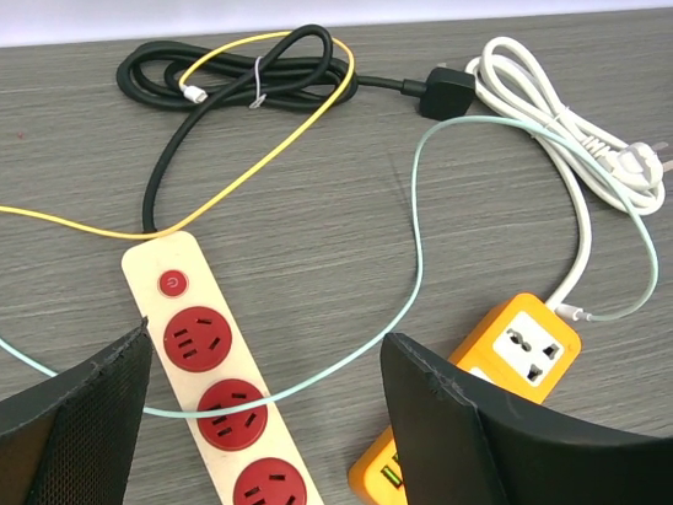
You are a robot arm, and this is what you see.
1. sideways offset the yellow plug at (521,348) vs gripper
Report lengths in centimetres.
right by 14.4
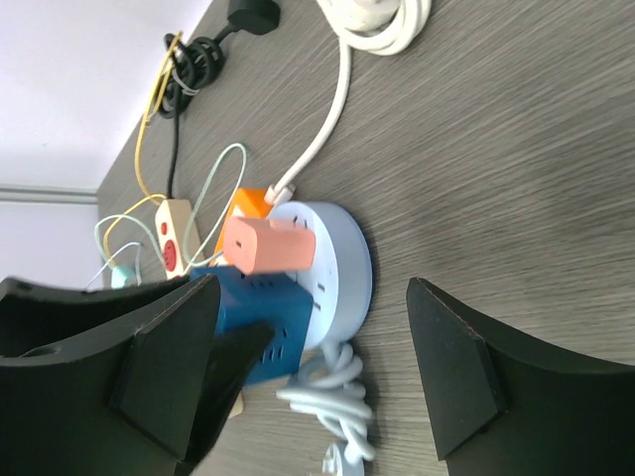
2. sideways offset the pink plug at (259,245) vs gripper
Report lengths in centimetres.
left by 3.0
